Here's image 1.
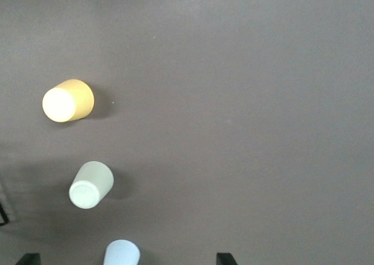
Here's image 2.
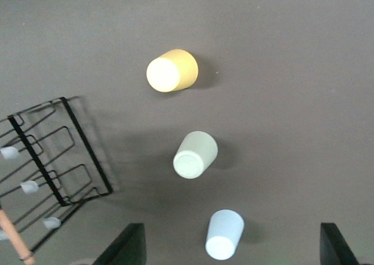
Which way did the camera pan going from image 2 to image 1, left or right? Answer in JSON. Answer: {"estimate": "right"}
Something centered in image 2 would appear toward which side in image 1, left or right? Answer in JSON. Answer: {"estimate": "left"}
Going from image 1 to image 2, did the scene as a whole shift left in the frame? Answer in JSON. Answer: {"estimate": "no"}
